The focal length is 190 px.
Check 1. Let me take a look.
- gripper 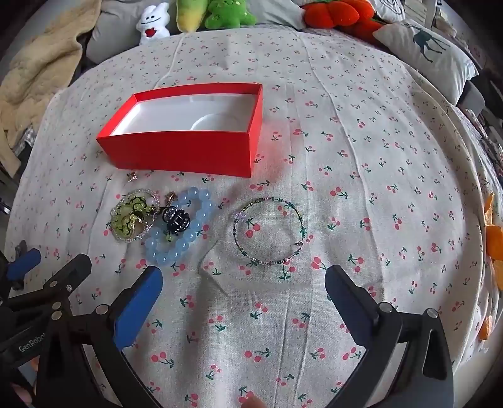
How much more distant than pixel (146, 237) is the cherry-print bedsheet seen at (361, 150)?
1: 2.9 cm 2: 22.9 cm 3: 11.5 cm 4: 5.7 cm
1
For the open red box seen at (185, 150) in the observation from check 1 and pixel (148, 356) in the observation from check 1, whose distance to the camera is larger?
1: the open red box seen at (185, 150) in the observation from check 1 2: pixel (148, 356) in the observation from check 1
1
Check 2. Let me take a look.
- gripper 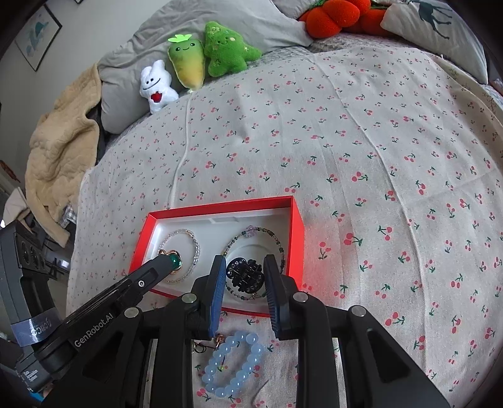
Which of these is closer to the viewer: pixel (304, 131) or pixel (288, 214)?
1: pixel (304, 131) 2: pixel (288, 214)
2
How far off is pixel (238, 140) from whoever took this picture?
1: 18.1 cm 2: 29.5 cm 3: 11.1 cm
2
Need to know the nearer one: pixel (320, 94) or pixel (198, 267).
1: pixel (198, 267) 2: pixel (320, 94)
1
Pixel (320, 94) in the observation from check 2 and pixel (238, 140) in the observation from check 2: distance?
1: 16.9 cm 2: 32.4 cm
1
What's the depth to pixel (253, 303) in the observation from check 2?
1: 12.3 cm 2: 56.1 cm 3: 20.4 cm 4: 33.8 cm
1
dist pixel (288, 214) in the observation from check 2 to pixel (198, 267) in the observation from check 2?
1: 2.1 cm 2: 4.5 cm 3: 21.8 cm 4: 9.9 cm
4
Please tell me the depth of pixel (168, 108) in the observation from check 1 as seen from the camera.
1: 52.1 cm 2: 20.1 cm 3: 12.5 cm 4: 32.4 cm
2
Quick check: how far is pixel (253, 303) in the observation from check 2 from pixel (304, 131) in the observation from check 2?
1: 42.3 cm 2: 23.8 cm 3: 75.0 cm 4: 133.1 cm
2
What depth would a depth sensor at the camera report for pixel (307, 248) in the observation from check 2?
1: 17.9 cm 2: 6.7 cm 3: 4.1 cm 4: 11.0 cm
1
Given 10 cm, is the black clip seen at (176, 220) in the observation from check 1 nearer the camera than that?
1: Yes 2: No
2
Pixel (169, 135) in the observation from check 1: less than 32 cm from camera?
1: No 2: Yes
2
